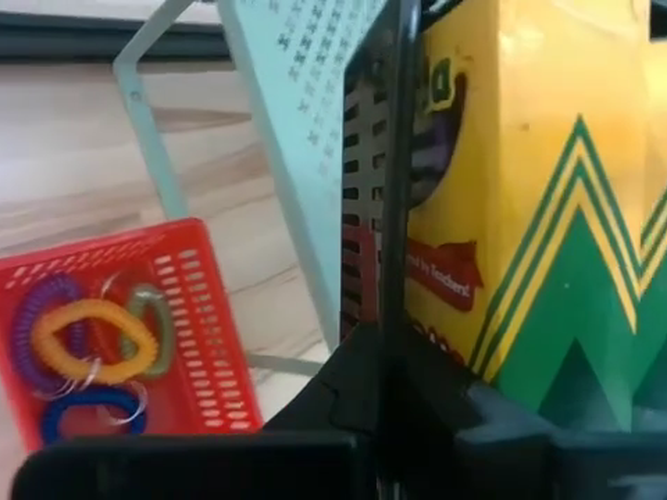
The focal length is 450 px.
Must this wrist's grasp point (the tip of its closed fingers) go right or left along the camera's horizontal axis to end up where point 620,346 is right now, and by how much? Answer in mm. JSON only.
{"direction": "right", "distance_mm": 38}

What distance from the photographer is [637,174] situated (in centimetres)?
7.3

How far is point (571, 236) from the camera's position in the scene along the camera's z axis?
72 mm

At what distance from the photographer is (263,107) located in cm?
20.7

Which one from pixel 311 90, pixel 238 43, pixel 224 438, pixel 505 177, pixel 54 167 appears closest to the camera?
pixel 224 438

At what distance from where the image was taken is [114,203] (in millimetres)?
285

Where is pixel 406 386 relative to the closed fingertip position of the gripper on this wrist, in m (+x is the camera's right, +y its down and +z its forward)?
(0.000, 0.003, -0.034)

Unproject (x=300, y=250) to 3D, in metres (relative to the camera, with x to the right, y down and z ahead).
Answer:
(-0.016, 0.000, 0.221)

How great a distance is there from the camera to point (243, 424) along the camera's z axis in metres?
0.28

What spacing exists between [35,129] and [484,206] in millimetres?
276

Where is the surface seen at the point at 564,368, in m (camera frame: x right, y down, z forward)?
(0.039, 0.020, 0.075)

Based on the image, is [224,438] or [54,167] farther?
[54,167]

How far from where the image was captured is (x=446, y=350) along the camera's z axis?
8.5 centimetres

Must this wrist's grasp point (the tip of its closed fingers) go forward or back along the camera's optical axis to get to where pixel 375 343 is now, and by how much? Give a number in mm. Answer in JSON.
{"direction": "back", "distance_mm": 23}

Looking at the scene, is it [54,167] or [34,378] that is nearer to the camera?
[34,378]

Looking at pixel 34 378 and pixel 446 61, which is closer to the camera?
pixel 446 61

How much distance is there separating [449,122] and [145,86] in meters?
0.29

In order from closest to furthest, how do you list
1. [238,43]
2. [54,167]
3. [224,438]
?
1. [224,438]
2. [238,43]
3. [54,167]

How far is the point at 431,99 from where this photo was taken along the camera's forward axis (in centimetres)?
8.2

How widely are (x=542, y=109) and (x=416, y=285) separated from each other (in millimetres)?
40

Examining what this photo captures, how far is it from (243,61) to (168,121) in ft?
0.45

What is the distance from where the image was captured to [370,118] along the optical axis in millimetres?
110

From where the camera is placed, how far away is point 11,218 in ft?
0.80

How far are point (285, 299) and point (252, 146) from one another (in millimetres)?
129

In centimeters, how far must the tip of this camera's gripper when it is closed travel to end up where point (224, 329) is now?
19.0

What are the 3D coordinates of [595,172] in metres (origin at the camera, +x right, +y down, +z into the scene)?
(0.042, -0.012, 0.072)
